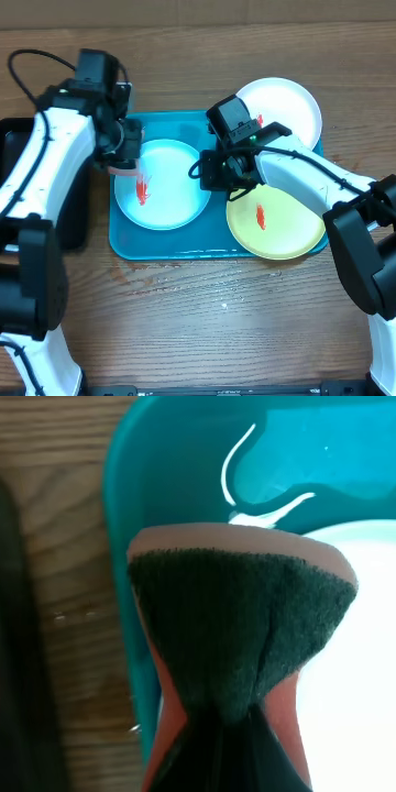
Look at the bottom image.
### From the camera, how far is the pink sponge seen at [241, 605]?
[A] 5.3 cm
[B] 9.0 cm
[B] 9.0 cm

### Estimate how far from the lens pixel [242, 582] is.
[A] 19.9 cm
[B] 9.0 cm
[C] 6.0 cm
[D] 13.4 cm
[B] 9.0 cm

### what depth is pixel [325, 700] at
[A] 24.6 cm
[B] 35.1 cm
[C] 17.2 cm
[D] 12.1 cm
[C] 17.2 cm

